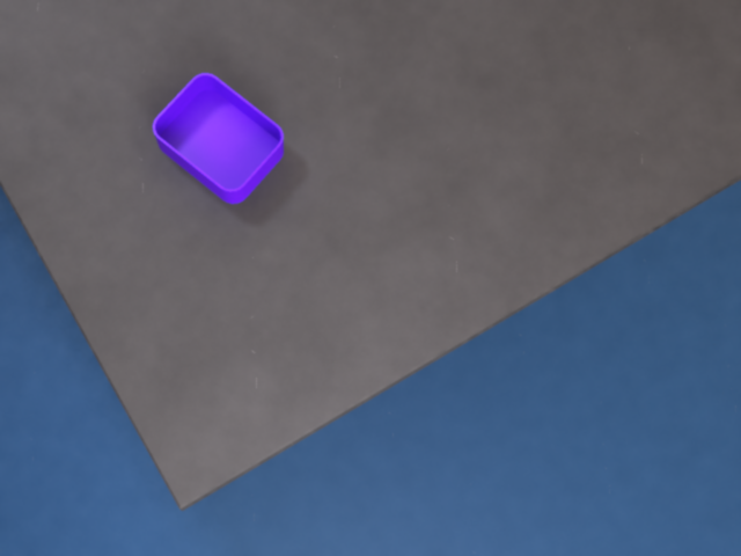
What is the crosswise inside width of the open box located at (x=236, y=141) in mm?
75
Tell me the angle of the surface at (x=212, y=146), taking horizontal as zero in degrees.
0
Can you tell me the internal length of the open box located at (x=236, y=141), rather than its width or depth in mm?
99
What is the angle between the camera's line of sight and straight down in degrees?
15
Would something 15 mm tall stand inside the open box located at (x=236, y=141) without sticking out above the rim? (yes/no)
Yes
